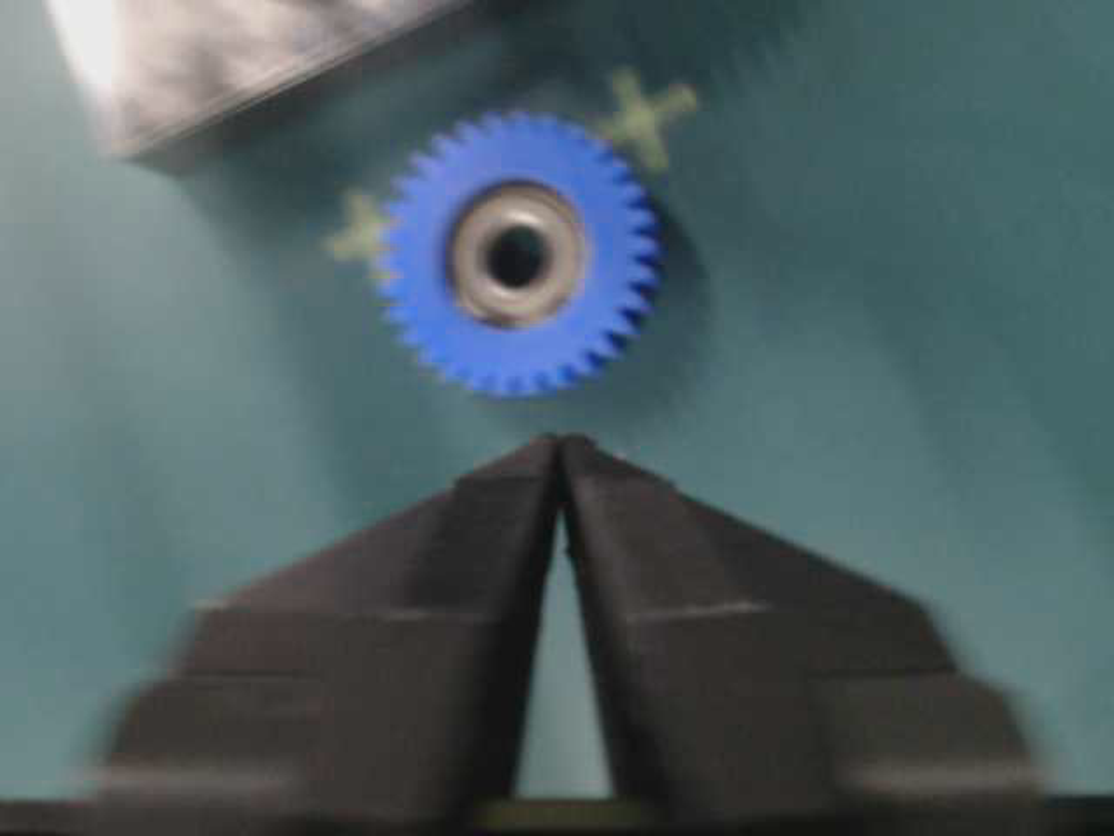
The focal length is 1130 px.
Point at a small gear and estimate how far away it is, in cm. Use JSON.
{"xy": [519, 256], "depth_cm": 25.8}
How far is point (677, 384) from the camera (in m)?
0.262
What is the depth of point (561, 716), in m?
0.269
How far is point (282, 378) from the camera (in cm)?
28.0
